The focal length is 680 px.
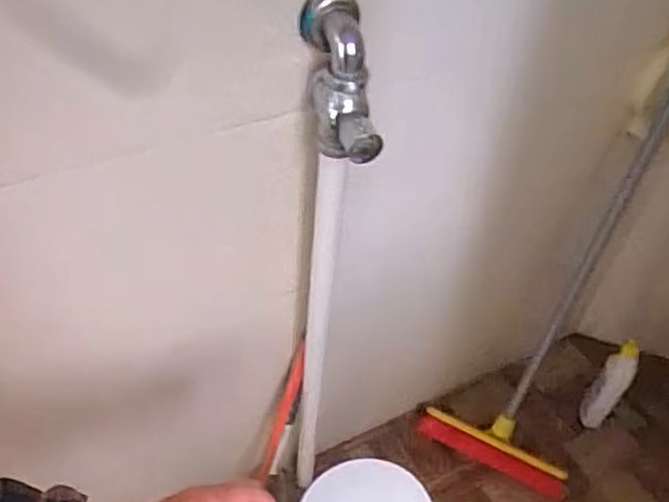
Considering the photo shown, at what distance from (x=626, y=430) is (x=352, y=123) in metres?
1.134

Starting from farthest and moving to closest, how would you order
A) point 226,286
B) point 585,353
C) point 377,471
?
point 585,353 > point 226,286 > point 377,471

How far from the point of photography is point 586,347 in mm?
1515

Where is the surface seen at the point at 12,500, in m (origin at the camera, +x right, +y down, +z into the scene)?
(-0.213, 0.165, 0.444)

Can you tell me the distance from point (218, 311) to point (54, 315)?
0.210m

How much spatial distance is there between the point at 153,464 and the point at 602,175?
2.765 ft

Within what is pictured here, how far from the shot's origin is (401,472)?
0.529m

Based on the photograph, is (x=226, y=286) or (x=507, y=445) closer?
(x=226, y=286)

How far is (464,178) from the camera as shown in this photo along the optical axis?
108.5 centimetres

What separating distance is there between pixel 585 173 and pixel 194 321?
66.6 cm

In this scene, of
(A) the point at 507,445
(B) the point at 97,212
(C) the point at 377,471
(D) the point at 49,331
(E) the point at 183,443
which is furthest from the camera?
(A) the point at 507,445

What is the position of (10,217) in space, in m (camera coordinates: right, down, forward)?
(-0.305, -0.031, 0.638)

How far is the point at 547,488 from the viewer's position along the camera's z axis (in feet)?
4.294

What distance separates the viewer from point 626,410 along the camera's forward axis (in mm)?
1495

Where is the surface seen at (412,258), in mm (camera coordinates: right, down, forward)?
(129, 13, 1143)

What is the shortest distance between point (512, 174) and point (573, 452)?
670mm

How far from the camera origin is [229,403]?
1.017 meters

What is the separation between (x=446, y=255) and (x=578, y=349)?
537 millimetres

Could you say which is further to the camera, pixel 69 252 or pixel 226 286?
pixel 226 286

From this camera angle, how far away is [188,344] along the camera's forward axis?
931mm

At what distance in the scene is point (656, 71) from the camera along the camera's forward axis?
1015 millimetres

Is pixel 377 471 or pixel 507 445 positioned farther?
pixel 507 445

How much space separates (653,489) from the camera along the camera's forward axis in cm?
137.6
